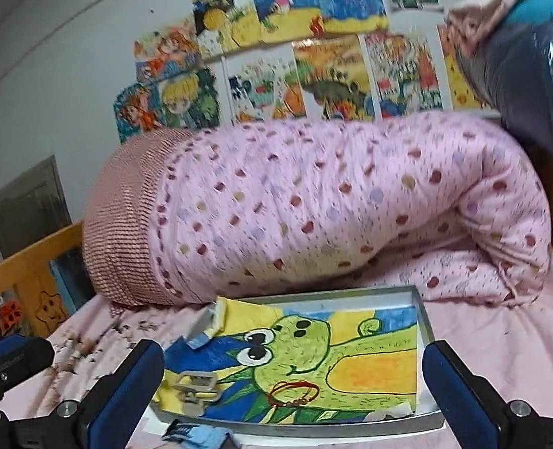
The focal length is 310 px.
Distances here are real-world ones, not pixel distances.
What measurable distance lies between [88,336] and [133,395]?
0.59m

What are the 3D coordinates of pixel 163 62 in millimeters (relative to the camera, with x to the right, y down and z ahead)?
(-476, -685, 1116)

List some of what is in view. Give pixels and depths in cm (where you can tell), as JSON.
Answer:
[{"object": "blue watch", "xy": [205, 440], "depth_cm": 24.0}, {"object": "shallow grey tray", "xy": [425, 327], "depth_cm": 35.9}, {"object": "silver hair clip", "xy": [193, 387], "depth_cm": 33.2}, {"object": "red string bracelet", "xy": [294, 395]}]

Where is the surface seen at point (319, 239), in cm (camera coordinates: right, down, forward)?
(6.1, 2.2, 43.7)

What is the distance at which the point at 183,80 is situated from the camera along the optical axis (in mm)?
1130

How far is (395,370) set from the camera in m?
0.33

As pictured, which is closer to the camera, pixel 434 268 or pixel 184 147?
pixel 434 268

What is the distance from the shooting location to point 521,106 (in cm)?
35.5

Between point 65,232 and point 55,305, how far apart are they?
0.19m

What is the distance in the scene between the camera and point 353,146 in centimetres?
50.1

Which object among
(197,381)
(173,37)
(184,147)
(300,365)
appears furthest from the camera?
(173,37)

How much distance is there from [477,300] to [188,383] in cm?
42.8

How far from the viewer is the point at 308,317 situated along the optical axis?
0.48 metres

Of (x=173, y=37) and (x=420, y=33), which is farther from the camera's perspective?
(x=173, y=37)

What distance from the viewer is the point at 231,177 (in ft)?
1.81

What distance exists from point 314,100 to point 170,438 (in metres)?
1.11

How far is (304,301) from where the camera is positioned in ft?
1.62

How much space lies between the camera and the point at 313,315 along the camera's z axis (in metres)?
0.48
